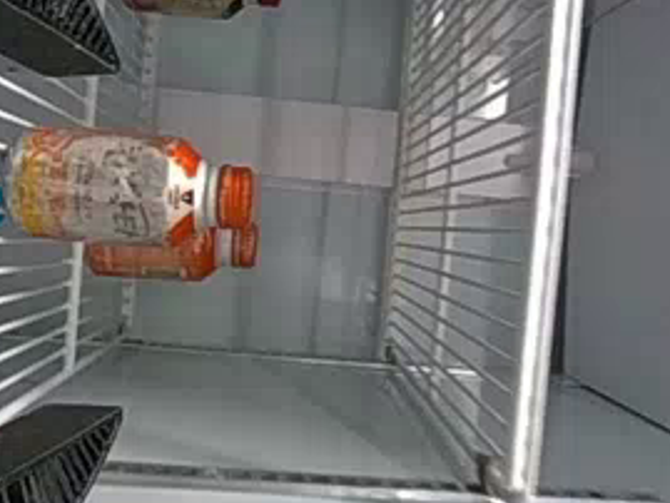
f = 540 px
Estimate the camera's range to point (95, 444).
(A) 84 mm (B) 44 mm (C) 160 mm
C
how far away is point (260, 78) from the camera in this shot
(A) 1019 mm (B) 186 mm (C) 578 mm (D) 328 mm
C
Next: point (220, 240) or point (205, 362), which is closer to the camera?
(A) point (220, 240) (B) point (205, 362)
A
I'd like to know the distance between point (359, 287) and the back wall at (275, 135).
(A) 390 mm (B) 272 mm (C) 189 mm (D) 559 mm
C
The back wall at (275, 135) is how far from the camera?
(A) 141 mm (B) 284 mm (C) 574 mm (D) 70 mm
C
